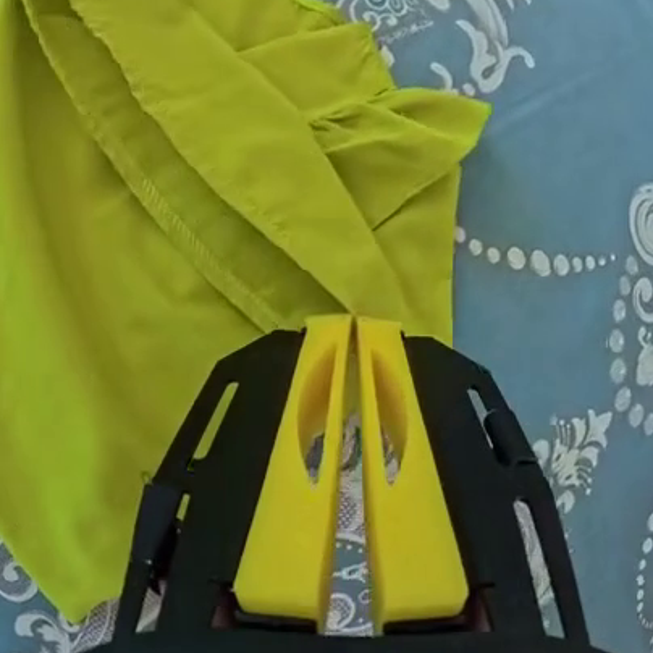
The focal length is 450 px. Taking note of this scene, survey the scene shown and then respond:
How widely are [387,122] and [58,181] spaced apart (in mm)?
190

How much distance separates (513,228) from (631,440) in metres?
0.205

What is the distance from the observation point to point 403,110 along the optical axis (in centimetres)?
25.1

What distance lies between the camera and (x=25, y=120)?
0.710 feet

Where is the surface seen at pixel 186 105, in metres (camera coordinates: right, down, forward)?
(-0.075, -0.116, 0.217)

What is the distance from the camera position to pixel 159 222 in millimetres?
230

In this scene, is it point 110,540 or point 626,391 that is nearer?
point 110,540

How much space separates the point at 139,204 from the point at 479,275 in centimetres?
21.5

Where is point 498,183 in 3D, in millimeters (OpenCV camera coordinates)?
(122, -102, 297)

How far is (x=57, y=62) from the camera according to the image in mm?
214

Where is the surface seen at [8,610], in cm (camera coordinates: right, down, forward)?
(-19.8, 17.2, 20.6)

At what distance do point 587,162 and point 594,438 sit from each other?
22.2 centimetres

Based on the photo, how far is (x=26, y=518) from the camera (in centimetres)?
20.2

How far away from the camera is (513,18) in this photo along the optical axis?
30.9 centimetres

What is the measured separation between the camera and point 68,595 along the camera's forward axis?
201 mm

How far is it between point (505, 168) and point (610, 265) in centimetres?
11.9

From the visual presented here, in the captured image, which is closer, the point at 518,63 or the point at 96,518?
the point at 96,518

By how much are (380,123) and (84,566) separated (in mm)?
295

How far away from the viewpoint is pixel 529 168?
30.4 cm

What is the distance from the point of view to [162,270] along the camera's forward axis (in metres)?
0.233

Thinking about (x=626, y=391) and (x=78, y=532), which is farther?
(x=626, y=391)
